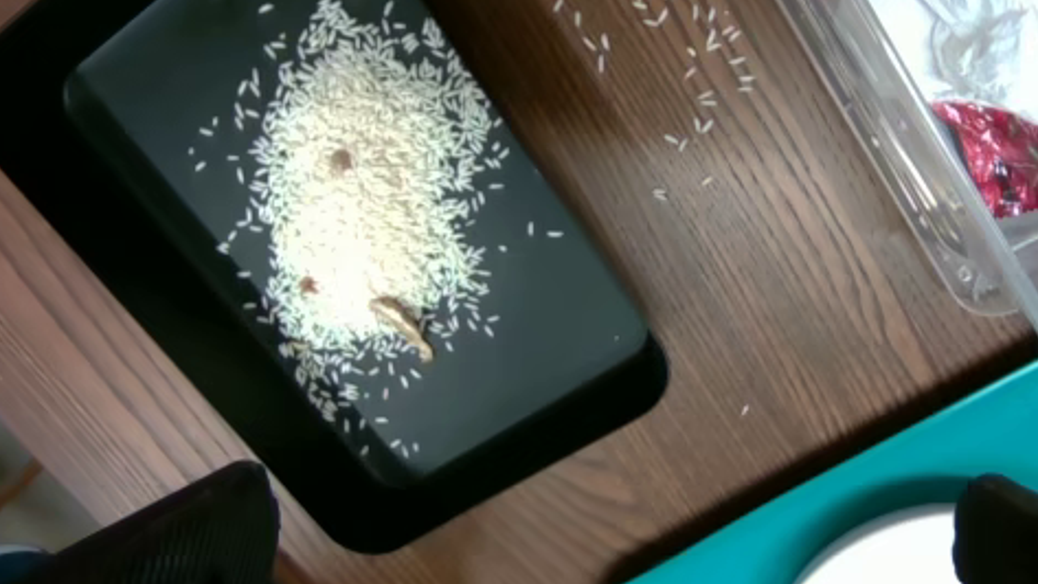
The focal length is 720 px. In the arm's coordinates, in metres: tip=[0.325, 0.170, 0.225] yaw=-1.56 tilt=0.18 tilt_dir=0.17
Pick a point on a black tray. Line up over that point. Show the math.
Black tray: pixel (93, 86)
Where the gripper would land: (633, 181)
Offset right in the picture ≈ -0.243 m
Offset up in the picture ≈ 0.039 m
Picture right, in the arm's axes = (cos(yaw), sin(yaw)) = (cos(-1.56), sin(-1.56)) = (0.011, -1.000)
Picture up, in the arm's axes = (-sin(yaw), cos(yaw)) = (1.000, 0.011)
Move = offset right × picture right + offset up × picture up = -0.243 × (0.011, -1.000) + 0.039 × (1.000, 0.011) = (0.036, 0.243) m
Target = tip + move = (0.325, 0.170) + (0.036, 0.243) = (0.361, 0.413) m
Distance to move = √(0.036² + 0.243²) = 0.246 m
Lined up before the move (within 0.02 m)? 0.246 ≥ 0.02, so no
